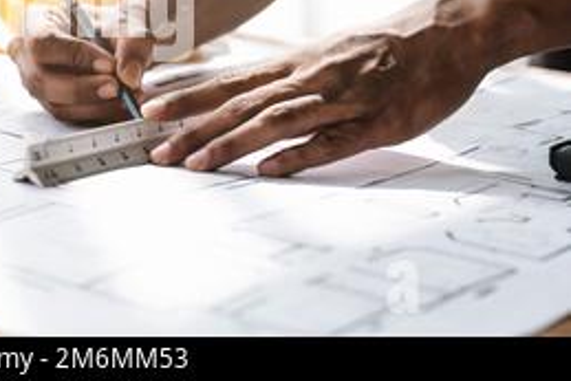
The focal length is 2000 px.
Input: In this photo, does the metal ruler located at (93, 150) lie less than 50 centimetres from the point the shot was taken from?
A) No
B) Yes
Output: A)
Input: In this photo, does the pen in hand located at (89, 34) lie less than 70 centimetres from the point the shot was taken from?
A) No
B) Yes
Output: A)
Input: In this photo, does pixel (192, 278) lie less than 60 centimetres from the point the shot was taken from?
A) No
B) Yes
Output: A)
Input: In this photo, does pixel (380, 56) lie less than 62 centimetres from the point the shot was taken from?
A) Yes
B) No
Output: B)
Input: In this photo, does pixel (82, 117) lie less than 70 centimetres from the point the shot was taken from?
A) Yes
B) No
Output: B)
Input: In this photo, does pixel (9, 245) lie less than 200 centimetres from the point the shot was taken from?
A) No
B) Yes
Output: B)
